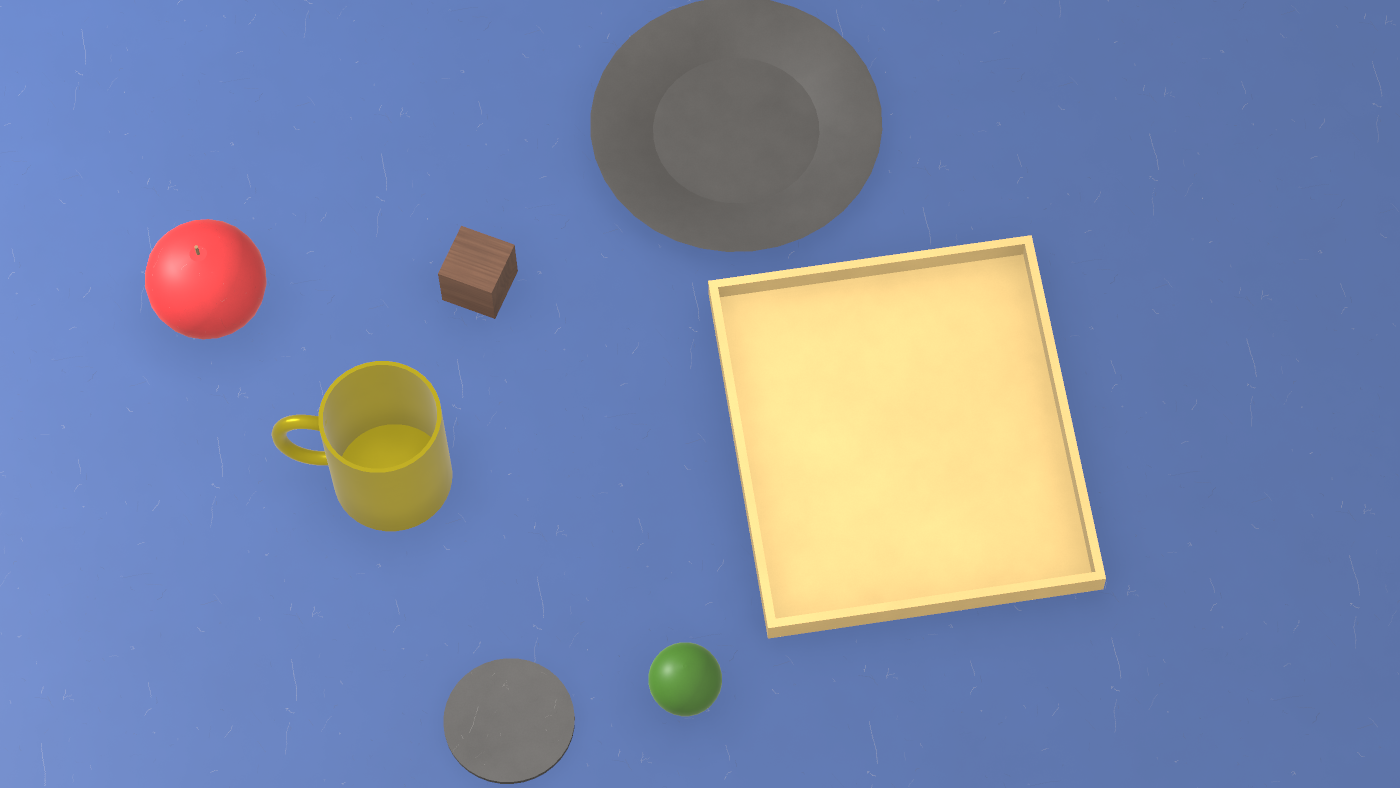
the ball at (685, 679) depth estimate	2.38 m
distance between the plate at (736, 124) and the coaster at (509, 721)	0.48 m
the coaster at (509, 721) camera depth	2.41 m
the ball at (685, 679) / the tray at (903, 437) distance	0.25 m
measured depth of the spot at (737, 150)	2.60 m
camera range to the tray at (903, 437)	2.50 m
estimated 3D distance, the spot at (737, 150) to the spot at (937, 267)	0.17 m
